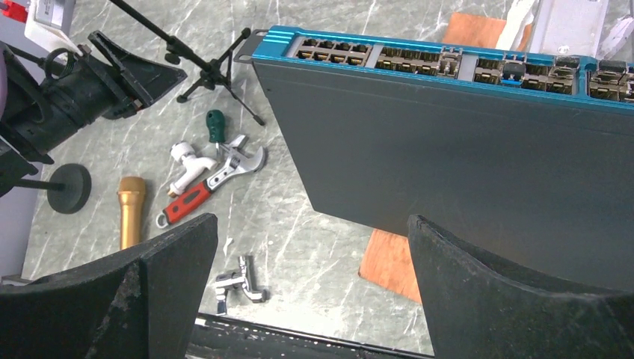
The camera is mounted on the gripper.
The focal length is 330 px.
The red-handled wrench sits 448 mm from the gripper's fingertips.
